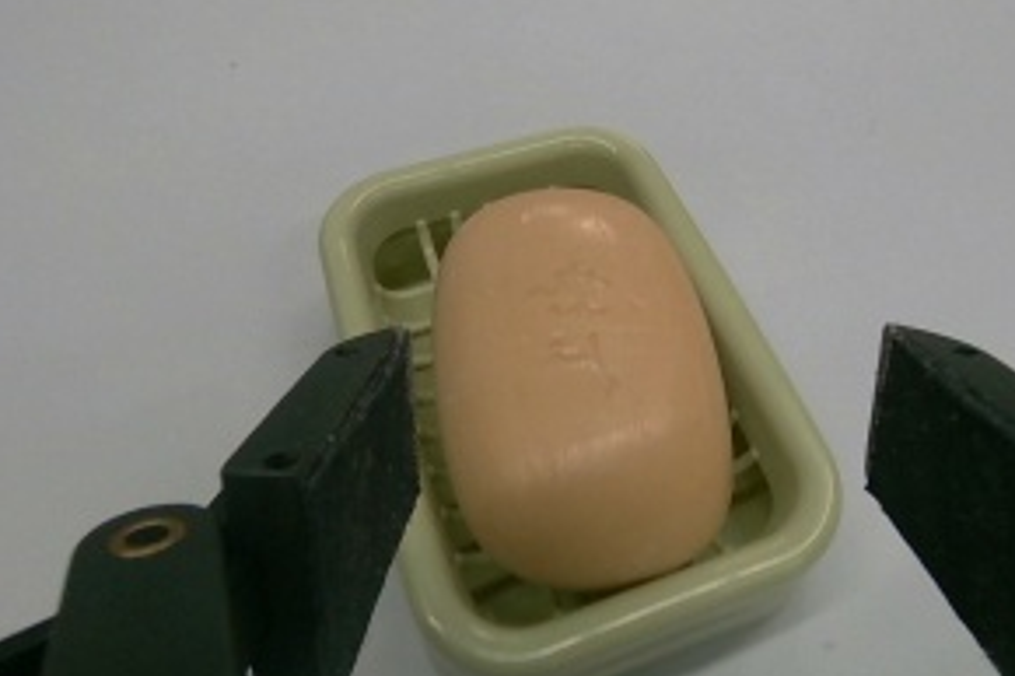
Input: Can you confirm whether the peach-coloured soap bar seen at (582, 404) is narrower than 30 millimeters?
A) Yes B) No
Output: B
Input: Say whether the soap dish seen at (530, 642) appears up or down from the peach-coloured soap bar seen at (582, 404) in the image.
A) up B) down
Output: B
